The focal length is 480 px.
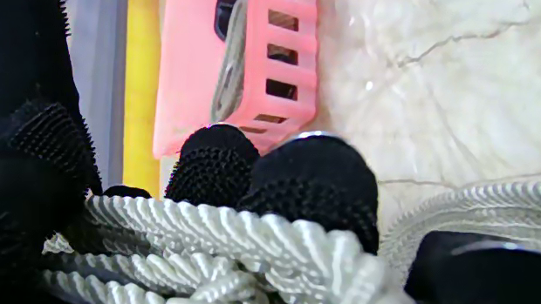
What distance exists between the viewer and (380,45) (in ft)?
0.912

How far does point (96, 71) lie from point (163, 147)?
375 mm

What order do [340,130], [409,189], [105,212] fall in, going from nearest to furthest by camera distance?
1. [105,212]
2. [409,189]
3. [340,130]

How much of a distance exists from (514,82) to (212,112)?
225 millimetres

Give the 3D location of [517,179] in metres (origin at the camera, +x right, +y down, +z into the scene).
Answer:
(0.087, 0.011, 0.192)

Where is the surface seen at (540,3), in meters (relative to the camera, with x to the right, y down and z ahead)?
(0.096, -0.053, 0.200)

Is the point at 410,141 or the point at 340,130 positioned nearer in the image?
the point at 410,141

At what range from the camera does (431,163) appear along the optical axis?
0.753 ft

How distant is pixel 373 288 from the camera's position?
6.8 cm

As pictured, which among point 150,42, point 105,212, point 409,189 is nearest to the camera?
point 105,212

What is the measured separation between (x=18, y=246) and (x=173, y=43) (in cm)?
36.4

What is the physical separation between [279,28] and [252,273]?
0.266 meters

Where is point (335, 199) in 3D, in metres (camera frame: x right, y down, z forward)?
(0.010, 0.008, 0.081)

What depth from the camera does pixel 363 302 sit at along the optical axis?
67 millimetres

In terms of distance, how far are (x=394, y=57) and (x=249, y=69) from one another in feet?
0.274

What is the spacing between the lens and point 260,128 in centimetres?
32.8

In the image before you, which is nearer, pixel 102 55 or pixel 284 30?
pixel 284 30

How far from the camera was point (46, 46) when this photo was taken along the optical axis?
0.106m

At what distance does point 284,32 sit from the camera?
1.059ft

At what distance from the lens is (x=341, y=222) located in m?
0.079

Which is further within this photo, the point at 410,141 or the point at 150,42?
the point at 150,42

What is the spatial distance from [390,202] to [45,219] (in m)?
0.197

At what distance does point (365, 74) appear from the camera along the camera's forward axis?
0.285 m
